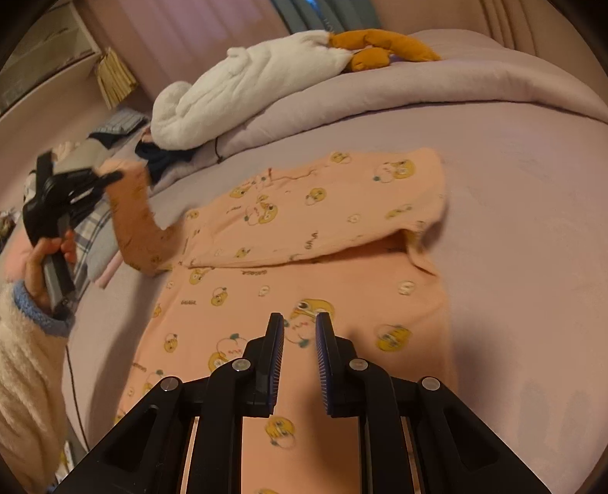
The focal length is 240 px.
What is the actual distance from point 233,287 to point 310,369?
125 millimetres

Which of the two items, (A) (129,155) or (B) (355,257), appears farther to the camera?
(A) (129,155)

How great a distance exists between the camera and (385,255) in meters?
0.190

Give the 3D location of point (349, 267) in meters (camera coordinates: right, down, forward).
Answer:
(0.039, 0.017, 0.198)

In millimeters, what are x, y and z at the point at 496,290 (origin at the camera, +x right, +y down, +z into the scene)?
(137, 29, 127)

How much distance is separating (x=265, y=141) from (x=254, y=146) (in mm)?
38

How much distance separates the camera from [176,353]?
0.695ft

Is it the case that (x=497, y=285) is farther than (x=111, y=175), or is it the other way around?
(x=111, y=175)

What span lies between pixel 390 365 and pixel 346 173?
224 millimetres

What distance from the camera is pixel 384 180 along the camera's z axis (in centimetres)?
23.4

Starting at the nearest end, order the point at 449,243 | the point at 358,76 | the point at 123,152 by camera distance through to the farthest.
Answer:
the point at 449,243 → the point at 358,76 → the point at 123,152

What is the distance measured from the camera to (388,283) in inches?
6.83

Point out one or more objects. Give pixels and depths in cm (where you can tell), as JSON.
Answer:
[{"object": "white plush duck", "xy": [245, 88], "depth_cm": 41.2}, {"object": "bed", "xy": [534, 226]}, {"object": "peach shirt", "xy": [303, 265], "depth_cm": 22.3}]

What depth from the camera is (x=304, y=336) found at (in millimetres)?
173

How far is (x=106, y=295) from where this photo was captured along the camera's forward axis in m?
0.412

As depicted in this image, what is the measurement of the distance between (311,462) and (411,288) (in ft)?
0.465

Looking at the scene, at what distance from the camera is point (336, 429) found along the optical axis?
0.382 feet

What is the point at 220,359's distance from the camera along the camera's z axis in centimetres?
18.7
